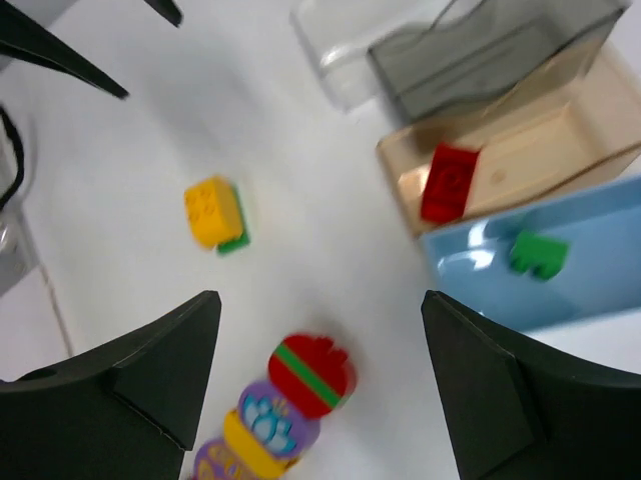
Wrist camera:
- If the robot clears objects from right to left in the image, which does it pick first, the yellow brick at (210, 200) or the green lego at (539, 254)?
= the green lego
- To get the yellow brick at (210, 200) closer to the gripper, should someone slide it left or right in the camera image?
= right
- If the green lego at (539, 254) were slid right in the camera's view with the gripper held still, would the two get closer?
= no
